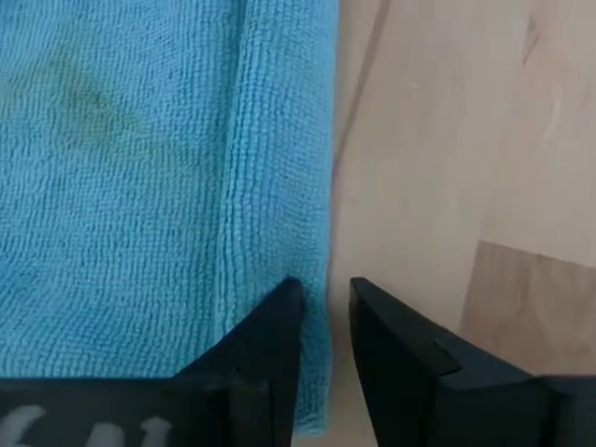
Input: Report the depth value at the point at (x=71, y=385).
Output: about 1.3 inches
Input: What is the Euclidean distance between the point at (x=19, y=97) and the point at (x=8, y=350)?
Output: about 3.1 inches
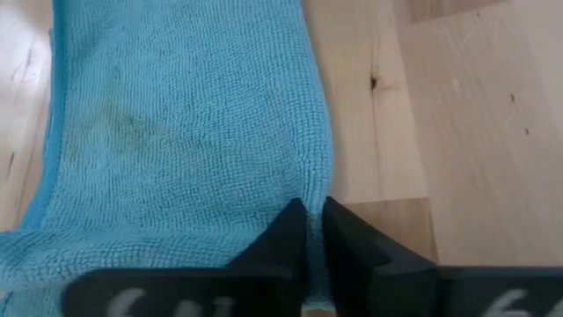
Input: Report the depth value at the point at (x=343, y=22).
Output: about 4.8 inches
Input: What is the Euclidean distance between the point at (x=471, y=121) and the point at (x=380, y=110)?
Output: about 1.2 inches
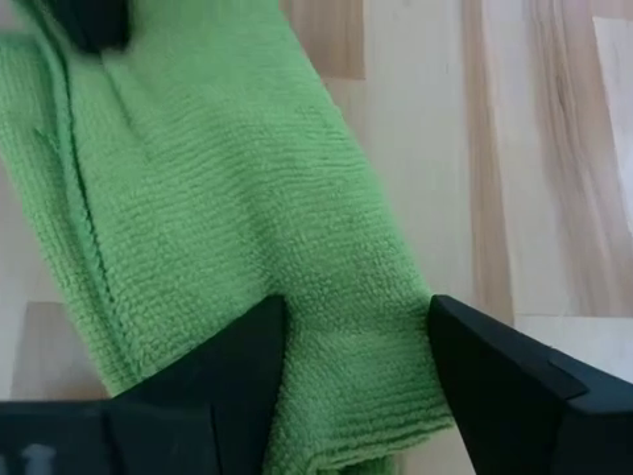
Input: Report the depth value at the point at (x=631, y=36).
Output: about 5.7 inches
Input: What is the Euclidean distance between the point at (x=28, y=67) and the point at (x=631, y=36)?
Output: about 7.5 inches
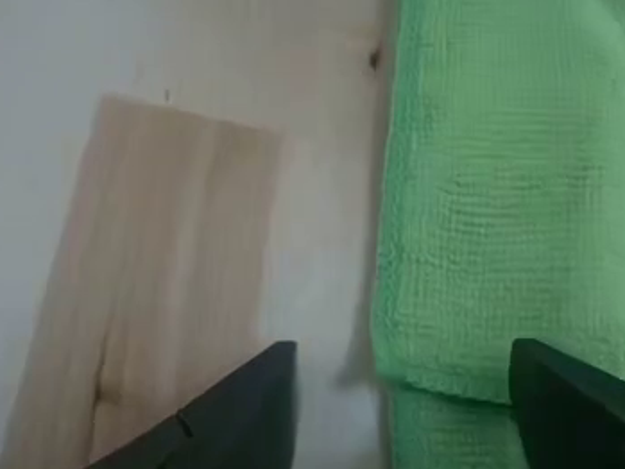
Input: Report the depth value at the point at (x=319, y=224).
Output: about 4.8 inches
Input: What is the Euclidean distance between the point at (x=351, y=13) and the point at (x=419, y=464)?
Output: about 4.1 inches
